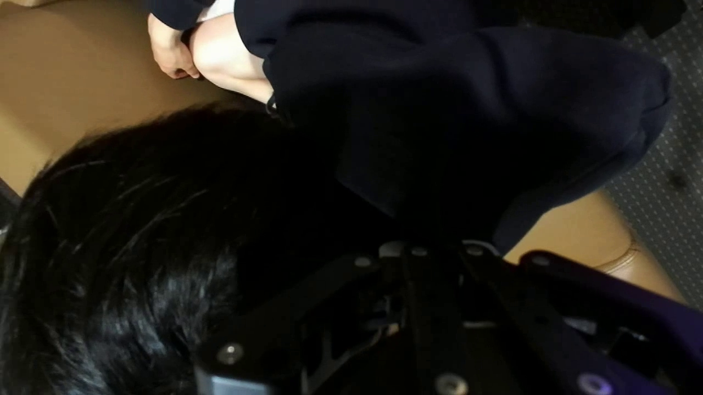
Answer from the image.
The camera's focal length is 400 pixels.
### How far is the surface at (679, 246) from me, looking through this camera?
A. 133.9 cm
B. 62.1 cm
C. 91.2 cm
A

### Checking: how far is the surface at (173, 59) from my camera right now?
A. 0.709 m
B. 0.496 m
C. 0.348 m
A

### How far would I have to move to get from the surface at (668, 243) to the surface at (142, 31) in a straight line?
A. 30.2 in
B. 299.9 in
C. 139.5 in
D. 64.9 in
D

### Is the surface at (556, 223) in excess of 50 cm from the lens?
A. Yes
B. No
A

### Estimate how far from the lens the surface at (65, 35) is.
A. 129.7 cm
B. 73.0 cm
B

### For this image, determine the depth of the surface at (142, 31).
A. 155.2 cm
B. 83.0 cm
B

